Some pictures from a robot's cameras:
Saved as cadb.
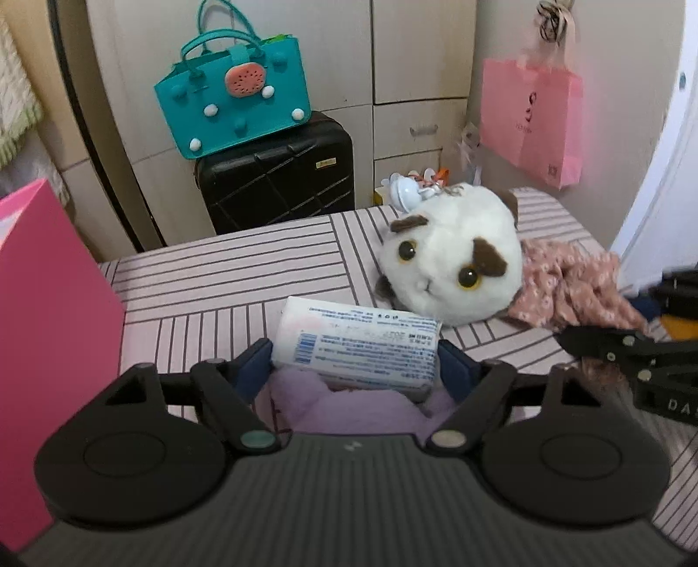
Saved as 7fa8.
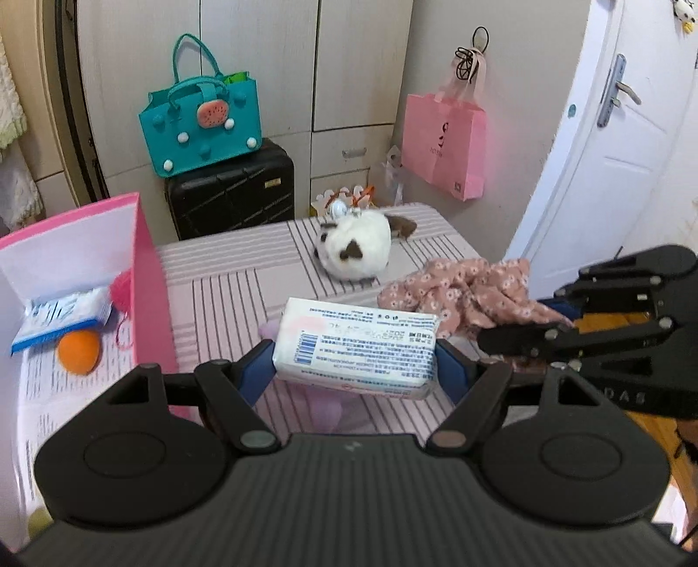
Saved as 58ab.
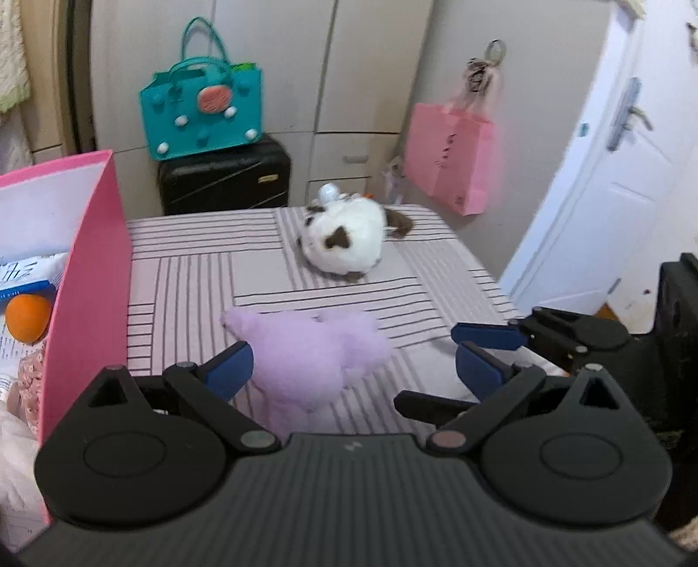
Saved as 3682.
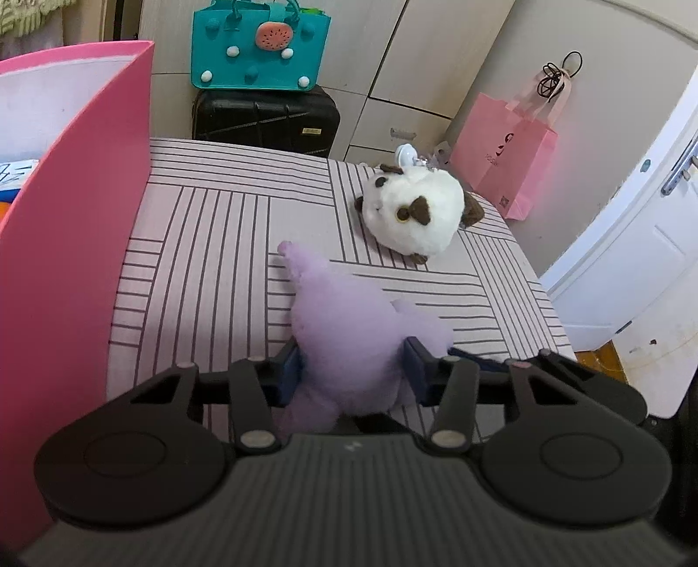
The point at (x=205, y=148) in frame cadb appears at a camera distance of 24 inches.
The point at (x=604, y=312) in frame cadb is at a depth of 5 inches.
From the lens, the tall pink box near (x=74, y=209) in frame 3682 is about 4 inches away.
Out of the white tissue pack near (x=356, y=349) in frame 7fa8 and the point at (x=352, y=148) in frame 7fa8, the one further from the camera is the point at (x=352, y=148) in frame 7fa8.
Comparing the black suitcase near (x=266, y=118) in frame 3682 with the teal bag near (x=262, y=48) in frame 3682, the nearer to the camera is the teal bag.
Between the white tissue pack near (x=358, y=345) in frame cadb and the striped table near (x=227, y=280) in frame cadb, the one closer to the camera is the white tissue pack.
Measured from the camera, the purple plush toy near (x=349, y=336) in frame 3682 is 5 inches away.
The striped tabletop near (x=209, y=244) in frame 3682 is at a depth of 8 inches.
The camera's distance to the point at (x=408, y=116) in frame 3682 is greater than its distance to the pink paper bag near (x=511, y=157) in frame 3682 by 11 inches.
